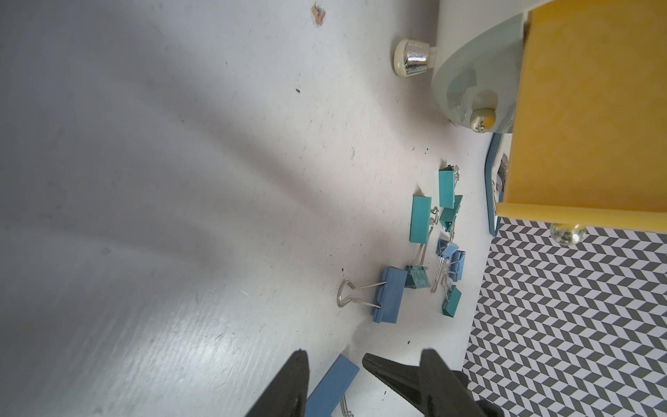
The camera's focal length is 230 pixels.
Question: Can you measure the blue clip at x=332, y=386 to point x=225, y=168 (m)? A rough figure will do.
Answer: approximately 0.17 m

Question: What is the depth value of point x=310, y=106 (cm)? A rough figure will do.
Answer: approximately 14 cm

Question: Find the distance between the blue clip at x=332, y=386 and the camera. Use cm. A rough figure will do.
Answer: approximately 19 cm

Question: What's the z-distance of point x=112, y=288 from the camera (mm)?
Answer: approximately 86 mm

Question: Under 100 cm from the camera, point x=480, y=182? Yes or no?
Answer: yes

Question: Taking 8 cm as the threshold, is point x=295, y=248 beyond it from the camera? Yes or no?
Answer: yes

